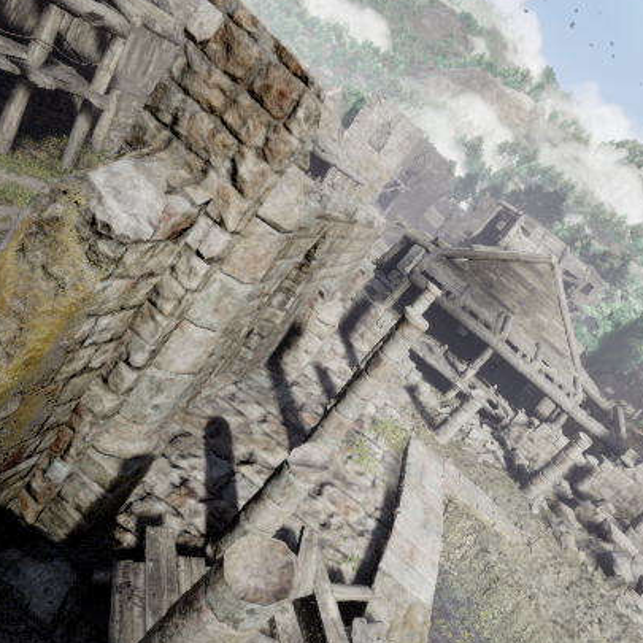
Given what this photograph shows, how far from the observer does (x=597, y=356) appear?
31.5 m

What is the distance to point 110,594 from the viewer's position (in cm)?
584

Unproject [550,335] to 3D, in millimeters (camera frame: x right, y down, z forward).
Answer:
(10414, 657, 22048)

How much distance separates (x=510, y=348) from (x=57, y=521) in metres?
18.2

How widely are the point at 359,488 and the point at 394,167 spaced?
44.5 meters

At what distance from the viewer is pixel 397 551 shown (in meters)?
9.47

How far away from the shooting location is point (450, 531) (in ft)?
41.1

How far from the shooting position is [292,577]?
3.23 m

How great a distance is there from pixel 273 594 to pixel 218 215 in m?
3.25

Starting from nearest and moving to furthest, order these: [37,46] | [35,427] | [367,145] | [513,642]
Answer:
[35,427], [513,642], [37,46], [367,145]

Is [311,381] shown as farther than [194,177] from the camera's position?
Yes

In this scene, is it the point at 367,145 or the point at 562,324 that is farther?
the point at 367,145

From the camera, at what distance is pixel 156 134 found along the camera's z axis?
192 inches

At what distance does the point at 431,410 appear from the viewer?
1888 centimetres

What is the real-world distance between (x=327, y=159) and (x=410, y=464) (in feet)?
85.5

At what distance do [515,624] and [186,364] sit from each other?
32.9 ft

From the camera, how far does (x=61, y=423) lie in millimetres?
5674

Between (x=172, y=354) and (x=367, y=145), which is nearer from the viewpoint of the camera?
(x=172, y=354)

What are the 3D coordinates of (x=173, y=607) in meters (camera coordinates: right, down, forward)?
(-0.97, 1.91, 3.42)

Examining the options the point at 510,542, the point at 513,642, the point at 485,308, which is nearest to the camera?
the point at 513,642

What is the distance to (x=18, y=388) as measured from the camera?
14.6 ft

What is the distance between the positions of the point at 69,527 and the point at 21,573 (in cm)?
64

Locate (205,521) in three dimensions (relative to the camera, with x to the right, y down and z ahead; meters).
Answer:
(-1.74, 3.09, 7.91)
